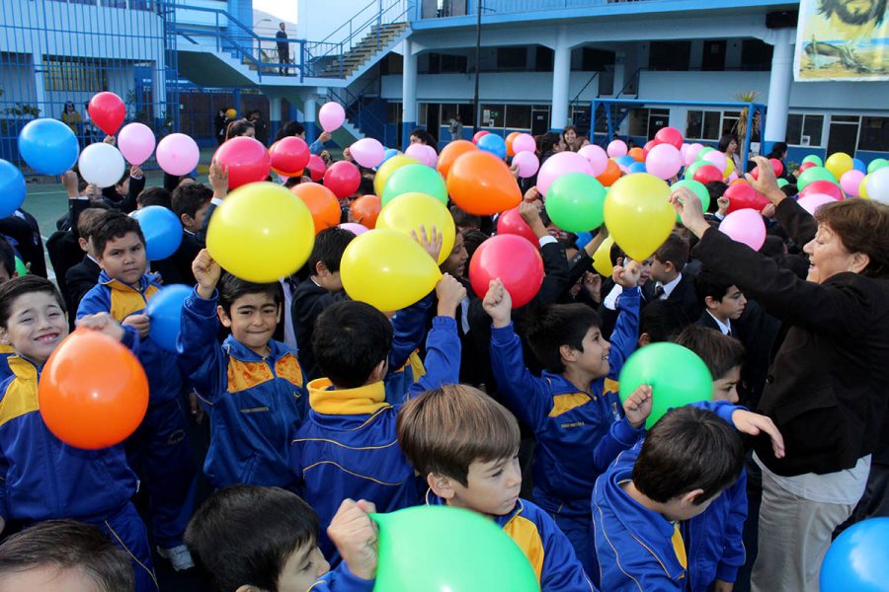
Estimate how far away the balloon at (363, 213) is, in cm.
438.7
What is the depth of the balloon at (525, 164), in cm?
603.5
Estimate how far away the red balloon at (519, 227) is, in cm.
398.6
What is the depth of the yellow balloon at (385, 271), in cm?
231.8
